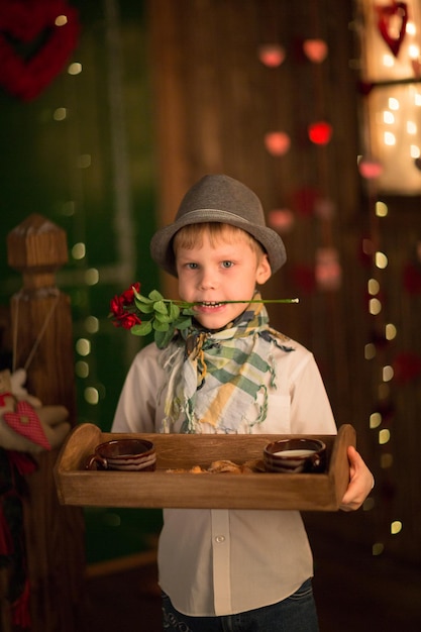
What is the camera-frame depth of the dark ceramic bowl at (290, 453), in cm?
222.0
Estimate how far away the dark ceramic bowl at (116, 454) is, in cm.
228.9
